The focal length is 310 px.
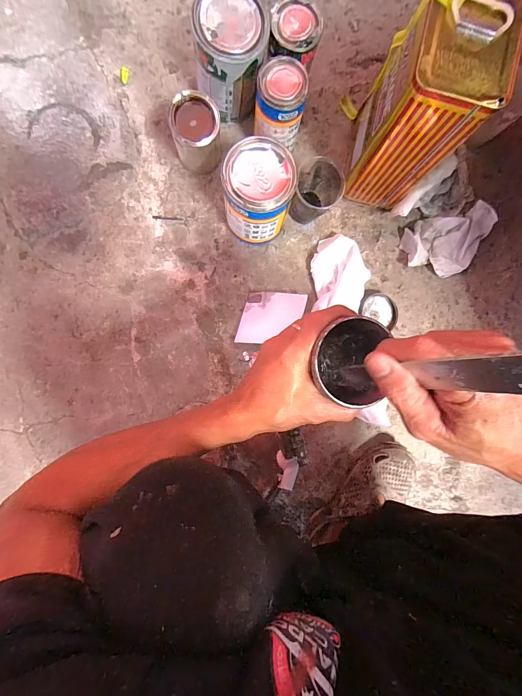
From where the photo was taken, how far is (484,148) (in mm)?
577

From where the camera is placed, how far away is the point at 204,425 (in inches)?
11.34

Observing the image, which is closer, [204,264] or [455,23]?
[455,23]

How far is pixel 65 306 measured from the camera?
53.0 cm

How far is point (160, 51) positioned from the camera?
529 mm

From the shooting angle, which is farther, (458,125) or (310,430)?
(310,430)

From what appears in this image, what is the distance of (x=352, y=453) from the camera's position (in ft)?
1.969

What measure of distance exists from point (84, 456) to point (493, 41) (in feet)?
1.912

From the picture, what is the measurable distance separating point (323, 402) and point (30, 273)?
533mm

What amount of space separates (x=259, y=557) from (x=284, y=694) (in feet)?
0.184

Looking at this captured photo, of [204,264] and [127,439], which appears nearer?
[127,439]

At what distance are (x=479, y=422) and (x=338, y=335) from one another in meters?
0.150

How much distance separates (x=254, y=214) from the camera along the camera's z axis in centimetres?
43.9

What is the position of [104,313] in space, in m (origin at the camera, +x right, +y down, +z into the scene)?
(-0.269, -0.060, 0.537)

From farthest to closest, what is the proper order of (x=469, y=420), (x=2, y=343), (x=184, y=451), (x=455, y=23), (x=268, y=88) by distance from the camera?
(x=2, y=343), (x=268, y=88), (x=455, y=23), (x=184, y=451), (x=469, y=420)

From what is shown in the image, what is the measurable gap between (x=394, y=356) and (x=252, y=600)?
162 mm

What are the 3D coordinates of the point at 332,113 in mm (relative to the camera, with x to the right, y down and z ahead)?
(129, -421, 559)

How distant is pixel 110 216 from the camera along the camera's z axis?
53.9 centimetres

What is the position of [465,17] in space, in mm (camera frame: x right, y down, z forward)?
(211, -341, 322)

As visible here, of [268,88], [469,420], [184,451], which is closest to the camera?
[469,420]

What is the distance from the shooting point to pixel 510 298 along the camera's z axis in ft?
1.937

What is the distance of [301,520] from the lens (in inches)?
23.59

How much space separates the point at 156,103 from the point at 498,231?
651mm
